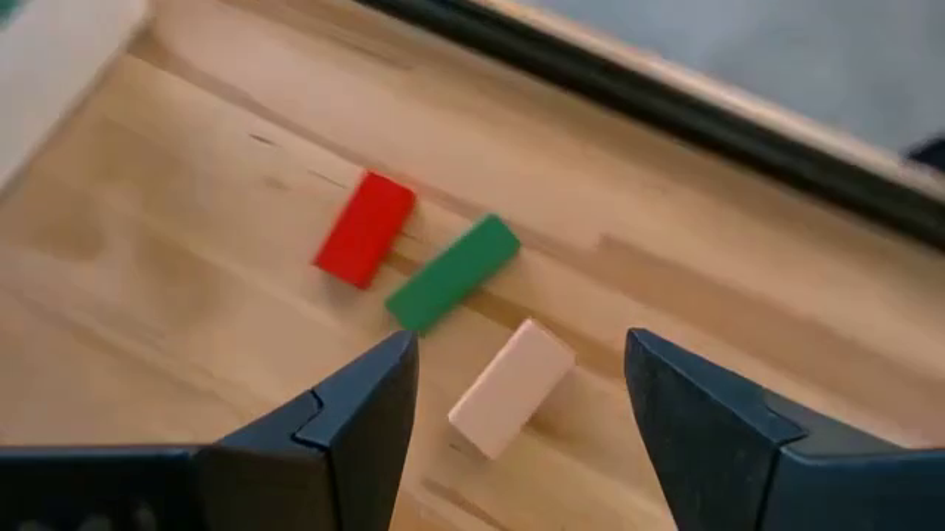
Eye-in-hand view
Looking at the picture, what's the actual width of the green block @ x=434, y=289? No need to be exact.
1 inch
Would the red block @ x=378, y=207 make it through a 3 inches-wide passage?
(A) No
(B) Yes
(B)
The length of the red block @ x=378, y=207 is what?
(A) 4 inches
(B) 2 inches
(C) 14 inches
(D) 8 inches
(B)
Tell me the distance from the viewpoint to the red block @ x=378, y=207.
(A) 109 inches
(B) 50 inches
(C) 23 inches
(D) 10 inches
(D)
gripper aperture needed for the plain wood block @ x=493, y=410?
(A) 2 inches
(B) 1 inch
(B)
